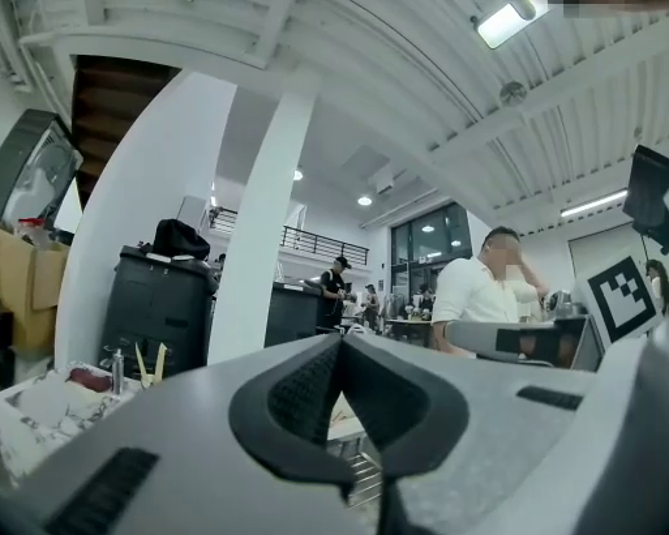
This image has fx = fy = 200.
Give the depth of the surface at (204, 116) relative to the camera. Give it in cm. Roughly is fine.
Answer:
About 146cm.
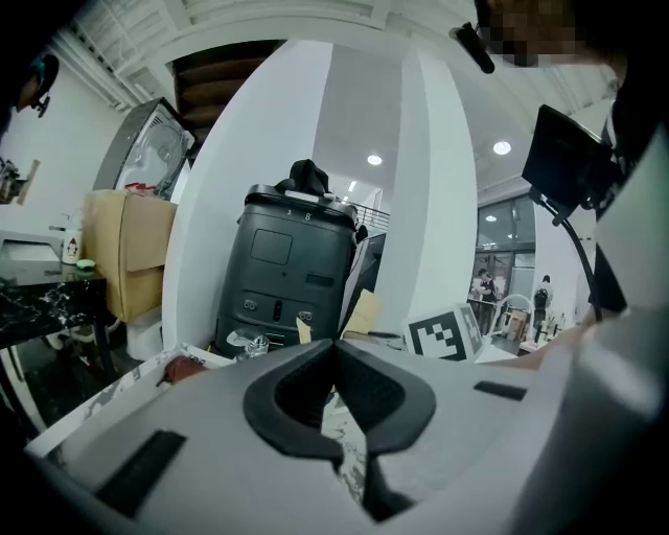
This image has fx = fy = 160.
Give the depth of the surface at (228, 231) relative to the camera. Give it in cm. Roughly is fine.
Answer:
About 75cm.
